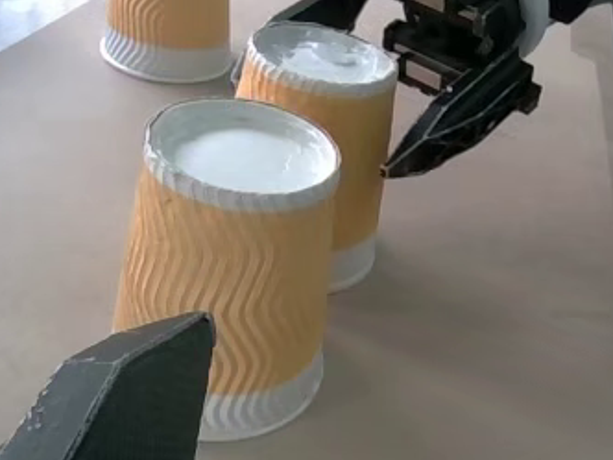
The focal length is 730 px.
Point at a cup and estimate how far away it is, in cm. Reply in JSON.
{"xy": [235, 205], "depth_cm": 19.2}
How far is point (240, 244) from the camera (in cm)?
19.8
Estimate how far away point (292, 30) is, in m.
0.273
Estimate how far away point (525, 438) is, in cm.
26.1
